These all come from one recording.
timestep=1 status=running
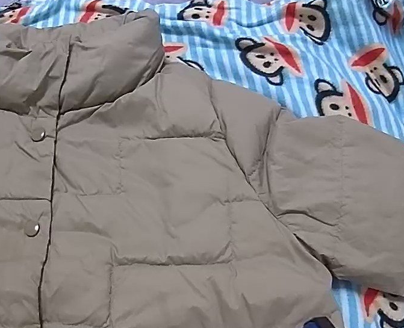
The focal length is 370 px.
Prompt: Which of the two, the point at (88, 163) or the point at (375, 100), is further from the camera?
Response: The point at (375, 100).

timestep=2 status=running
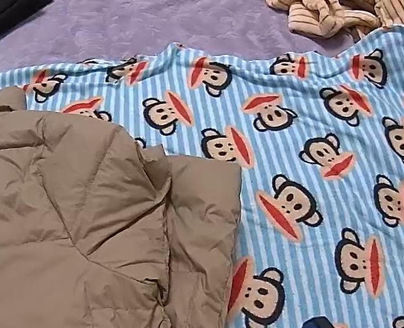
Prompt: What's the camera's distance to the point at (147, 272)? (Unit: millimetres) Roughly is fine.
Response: Roughly 303 mm.

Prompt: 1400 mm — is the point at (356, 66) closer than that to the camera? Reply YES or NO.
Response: YES.

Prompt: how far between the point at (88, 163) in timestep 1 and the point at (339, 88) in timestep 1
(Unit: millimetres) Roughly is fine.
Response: Roughly 303 mm.

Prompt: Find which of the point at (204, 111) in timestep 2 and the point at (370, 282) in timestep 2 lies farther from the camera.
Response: The point at (204, 111) in timestep 2.

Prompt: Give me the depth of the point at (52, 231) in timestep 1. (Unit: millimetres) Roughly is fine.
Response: Roughly 302 mm.

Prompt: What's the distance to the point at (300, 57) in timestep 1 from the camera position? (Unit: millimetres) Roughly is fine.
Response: Roughly 438 mm.

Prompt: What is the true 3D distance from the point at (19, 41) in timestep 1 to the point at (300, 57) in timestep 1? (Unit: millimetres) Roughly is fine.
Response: Roughly 333 mm.

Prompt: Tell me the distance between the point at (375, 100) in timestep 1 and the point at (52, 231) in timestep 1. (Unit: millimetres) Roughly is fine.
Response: Roughly 395 mm.

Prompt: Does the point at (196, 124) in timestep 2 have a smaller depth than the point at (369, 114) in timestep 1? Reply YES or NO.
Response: NO.

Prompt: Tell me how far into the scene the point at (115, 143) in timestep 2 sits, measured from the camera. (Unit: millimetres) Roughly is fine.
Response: Roughly 357 mm.

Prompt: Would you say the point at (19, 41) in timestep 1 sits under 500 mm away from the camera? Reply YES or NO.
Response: YES.

